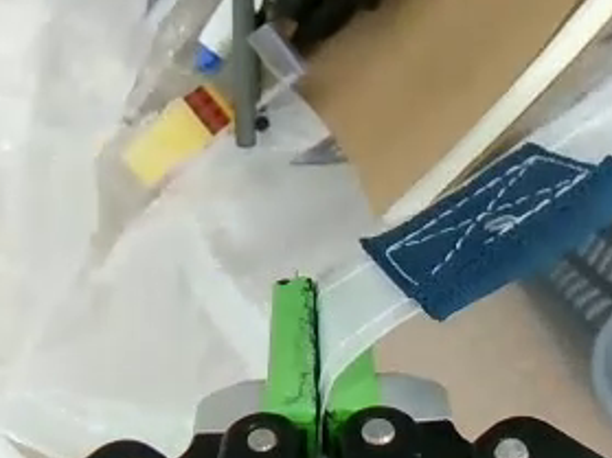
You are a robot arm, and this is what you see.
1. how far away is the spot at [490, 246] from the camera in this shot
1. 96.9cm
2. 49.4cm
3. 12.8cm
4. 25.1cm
3. 12.8cm
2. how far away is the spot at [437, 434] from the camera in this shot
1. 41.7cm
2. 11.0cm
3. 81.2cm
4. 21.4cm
2. 11.0cm
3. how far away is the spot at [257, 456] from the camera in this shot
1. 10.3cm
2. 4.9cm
1. 10.3cm
